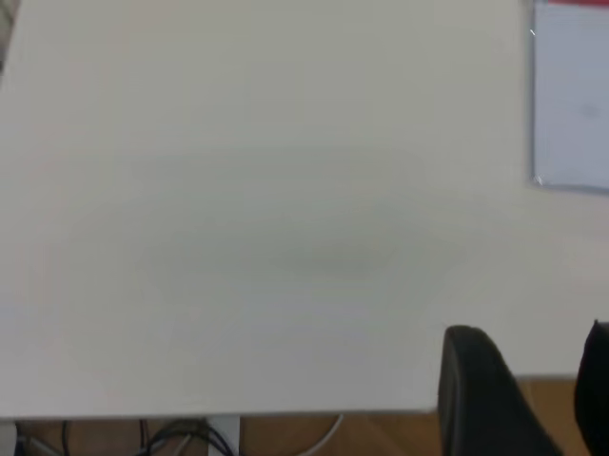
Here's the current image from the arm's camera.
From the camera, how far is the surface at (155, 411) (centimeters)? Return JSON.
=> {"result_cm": 42.8}
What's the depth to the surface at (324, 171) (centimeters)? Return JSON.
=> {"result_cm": 51.0}
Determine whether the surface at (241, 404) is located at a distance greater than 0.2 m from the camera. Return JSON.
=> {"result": true}
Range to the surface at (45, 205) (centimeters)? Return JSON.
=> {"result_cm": 49.6}
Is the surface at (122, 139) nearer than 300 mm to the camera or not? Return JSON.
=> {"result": false}
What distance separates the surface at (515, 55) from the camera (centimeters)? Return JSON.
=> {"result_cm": 55.9}
